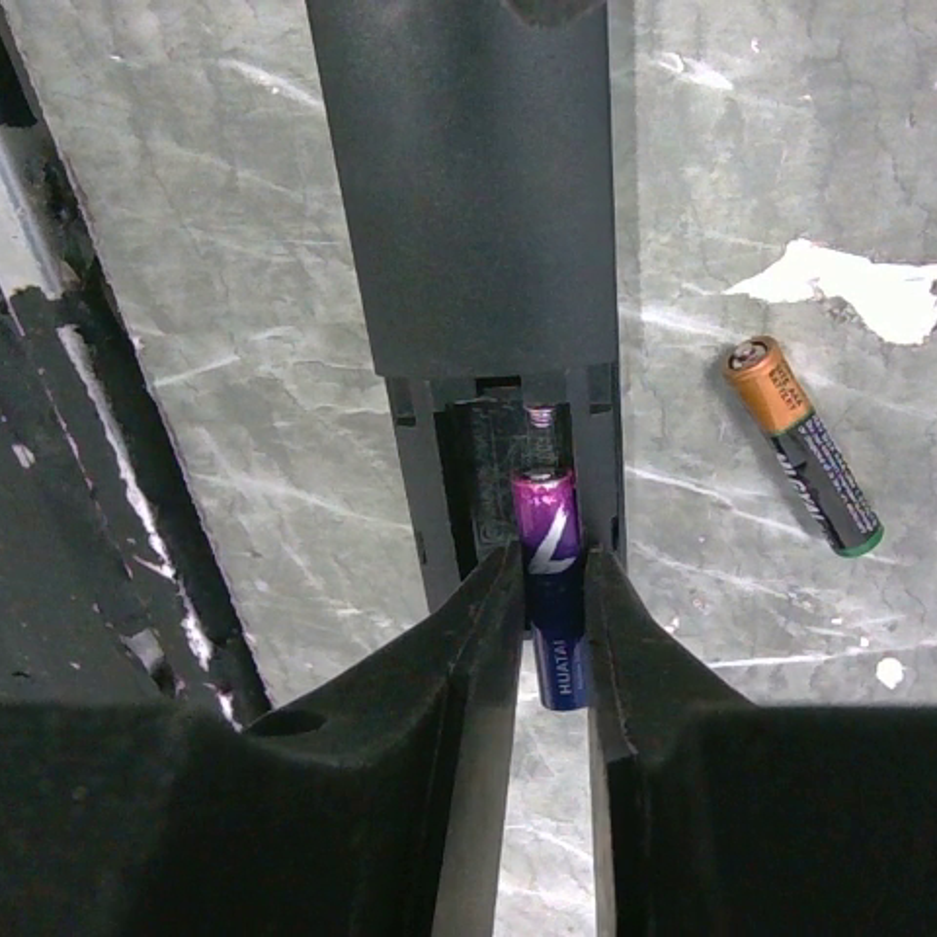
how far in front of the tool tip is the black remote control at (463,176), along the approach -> Around 2.2 cm forward.
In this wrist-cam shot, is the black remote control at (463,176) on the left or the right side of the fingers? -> It's left for the black remote control at (463,176).
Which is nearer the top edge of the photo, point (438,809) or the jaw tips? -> The jaw tips are closer to the top edge than point (438,809).
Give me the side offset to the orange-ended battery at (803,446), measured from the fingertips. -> Looks like 4.1 cm to the right.
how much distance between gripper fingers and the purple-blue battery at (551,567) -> The fingertips are 0.4 cm from the purple-blue battery at (551,567).
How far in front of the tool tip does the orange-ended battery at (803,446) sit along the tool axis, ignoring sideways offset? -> 0.9 cm along the approach axis.
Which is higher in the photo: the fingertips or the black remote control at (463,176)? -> The black remote control at (463,176) is higher in the photo.
